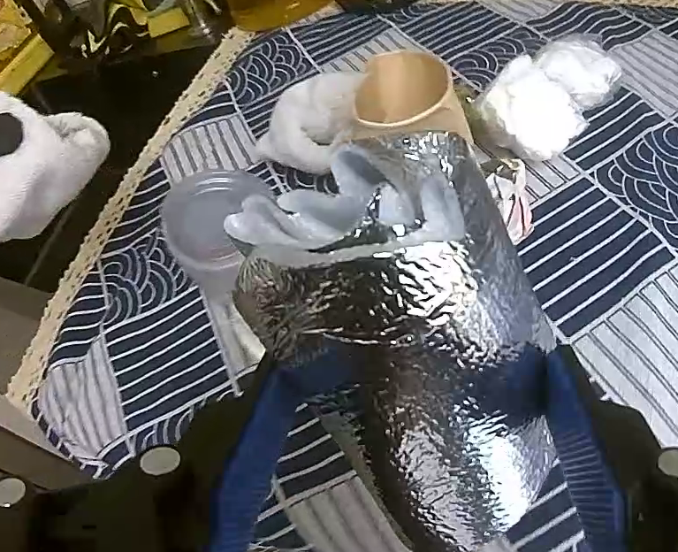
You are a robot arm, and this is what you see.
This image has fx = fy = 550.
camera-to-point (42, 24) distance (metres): 0.62
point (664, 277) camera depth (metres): 0.23
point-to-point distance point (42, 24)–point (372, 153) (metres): 0.75
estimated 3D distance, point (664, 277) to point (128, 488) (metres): 0.24
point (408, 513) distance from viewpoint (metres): 0.11
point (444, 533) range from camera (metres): 0.11
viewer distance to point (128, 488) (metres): 0.07
